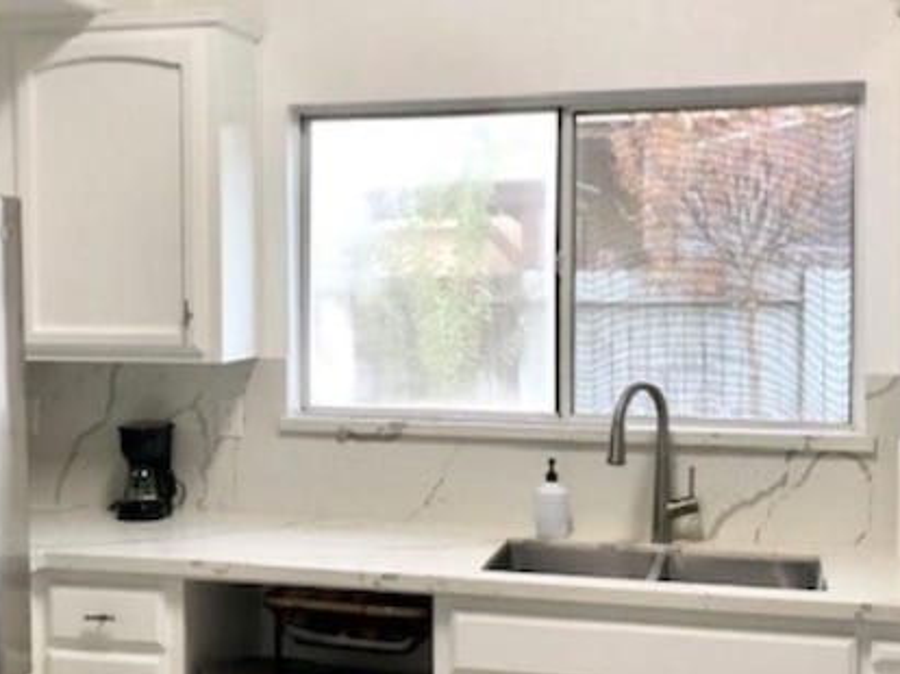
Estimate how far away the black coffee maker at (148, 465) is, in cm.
403.1
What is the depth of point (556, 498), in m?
3.711
